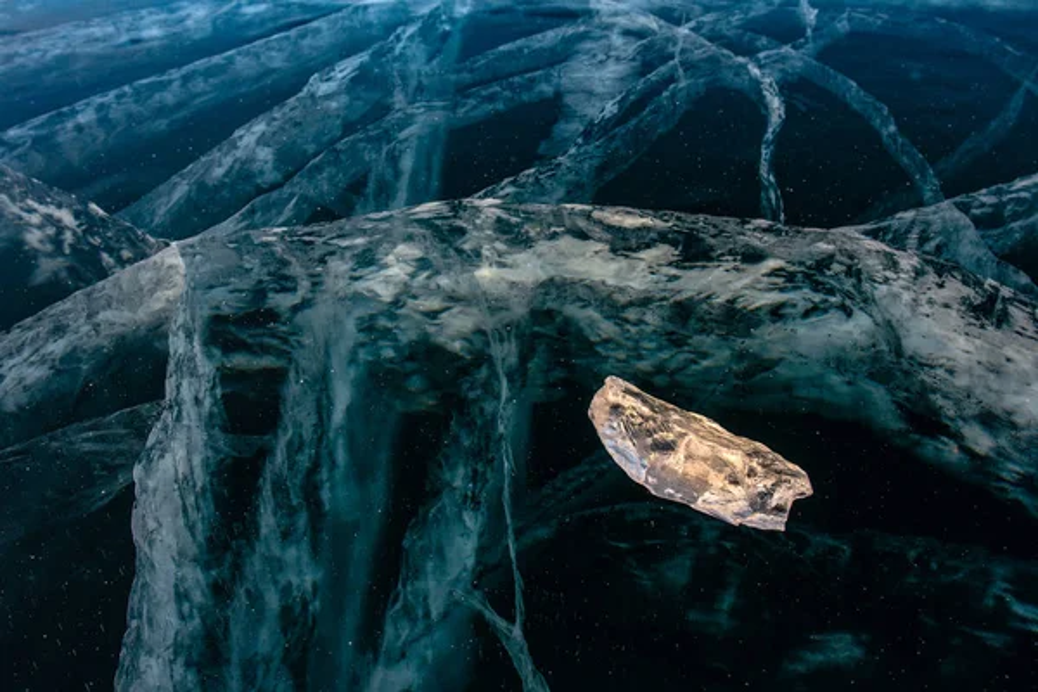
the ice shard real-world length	20.0 centimeters
